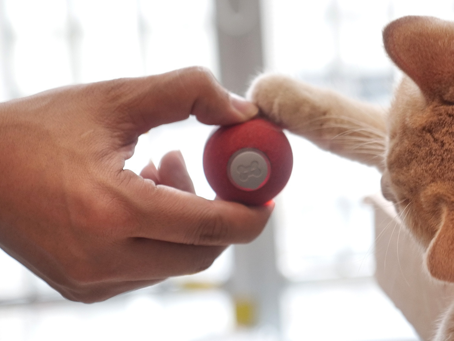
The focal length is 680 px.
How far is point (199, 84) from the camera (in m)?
0.313
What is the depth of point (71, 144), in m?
0.304
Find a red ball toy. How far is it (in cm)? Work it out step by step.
Pixel: (247, 161)
Endpoints: (204, 171), (291, 152)
Size in the image = sqrt((291 - 204)**2 + (171 - 152)**2) = 89 px
Real size ~ 4.2 cm
Depth = focal length * real size / size in the image = 680 * 4.2 / 89 = 32.1 cm
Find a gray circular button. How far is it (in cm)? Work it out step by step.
Pixel: (248, 169)
Endpoints: (227, 173), (269, 165)
Size in the image = sqrt((269 - 227)**2 + (173 - 165)**2) = 43 px
Real size ~ 2.0 cm
Depth = focal length * real size / size in the image = 680 * 2.0 / 43 = 31.6 cm
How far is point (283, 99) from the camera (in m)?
0.361
